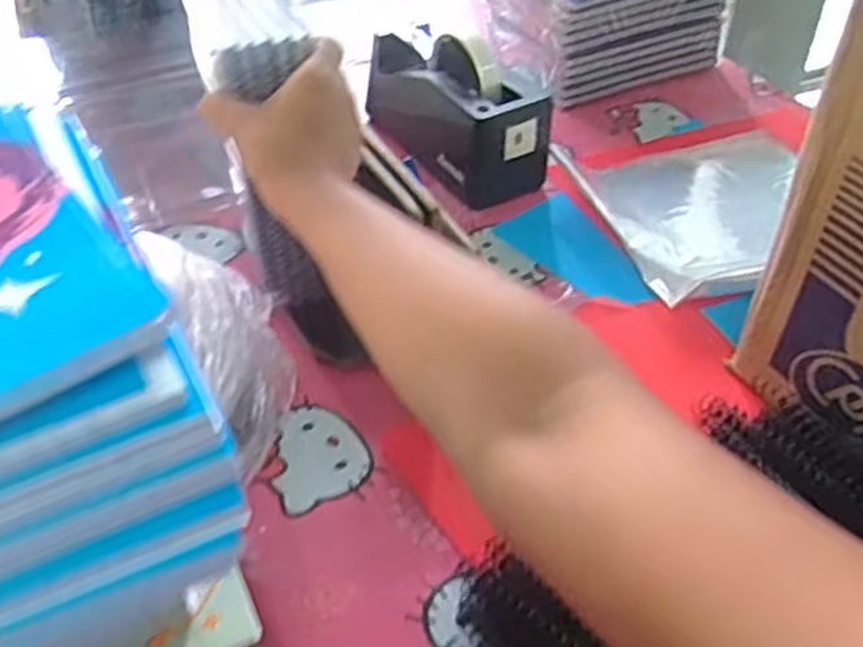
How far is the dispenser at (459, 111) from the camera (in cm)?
75.8
